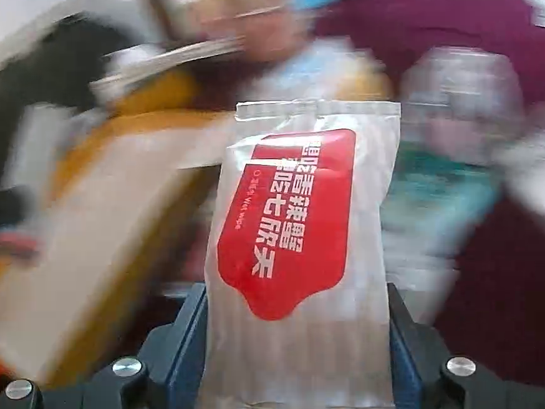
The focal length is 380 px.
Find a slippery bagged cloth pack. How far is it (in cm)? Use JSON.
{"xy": [297, 353], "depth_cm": 10.0}
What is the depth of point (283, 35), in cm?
50.3
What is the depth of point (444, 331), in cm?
18.7
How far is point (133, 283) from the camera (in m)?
0.248
